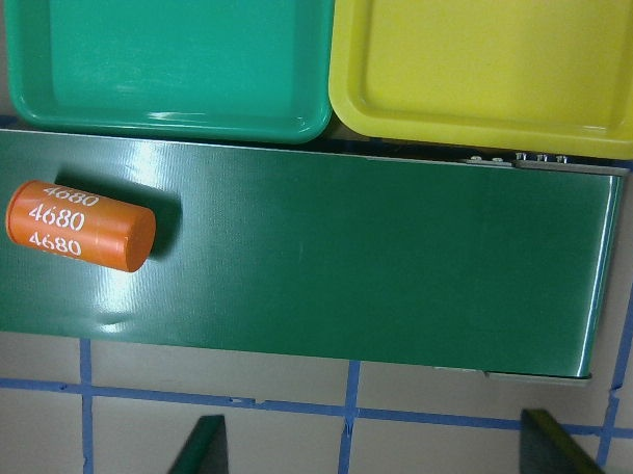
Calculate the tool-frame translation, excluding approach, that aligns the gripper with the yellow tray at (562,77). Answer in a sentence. The alignment correction needed for the yellow tray at (562,77) in gripper coordinates is 6.7 inches to the right and 6.7 inches up.
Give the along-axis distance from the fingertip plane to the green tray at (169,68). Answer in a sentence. The green tray at (169,68) lies ahead of the gripper tips, along the gripper axis, by 9.9 inches.
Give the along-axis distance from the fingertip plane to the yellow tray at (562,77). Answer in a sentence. The yellow tray at (562,77) lies ahead of the gripper tips, along the gripper axis, by 9.7 inches.
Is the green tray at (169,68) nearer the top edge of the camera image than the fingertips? Yes.
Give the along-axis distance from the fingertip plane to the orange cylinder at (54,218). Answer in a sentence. The orange cylinder at (54,218) lies ahead of the gripper tips, along the gripper axis, by 6.8 inches.
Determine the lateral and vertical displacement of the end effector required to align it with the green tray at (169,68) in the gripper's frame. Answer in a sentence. The in-plane displacement from the gripper axis to the green tray at (169,68) amounts to 5.8 inches to the left and 7.0 inches up.
